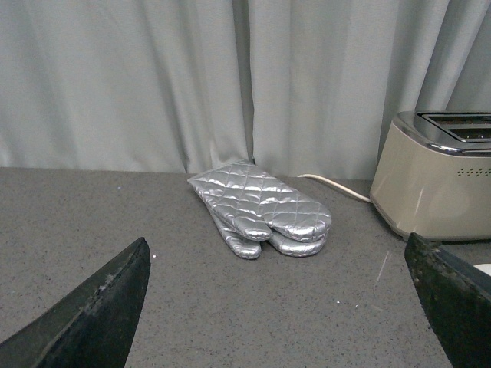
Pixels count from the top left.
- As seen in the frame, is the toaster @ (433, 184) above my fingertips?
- Yes.
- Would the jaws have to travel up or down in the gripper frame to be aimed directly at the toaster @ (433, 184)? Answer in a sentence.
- Move the gripper down.
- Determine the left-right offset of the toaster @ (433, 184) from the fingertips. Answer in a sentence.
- I'd say 26.8 centimetres right.
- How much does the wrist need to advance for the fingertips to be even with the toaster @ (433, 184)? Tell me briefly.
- Close to 31.3 centimetres.
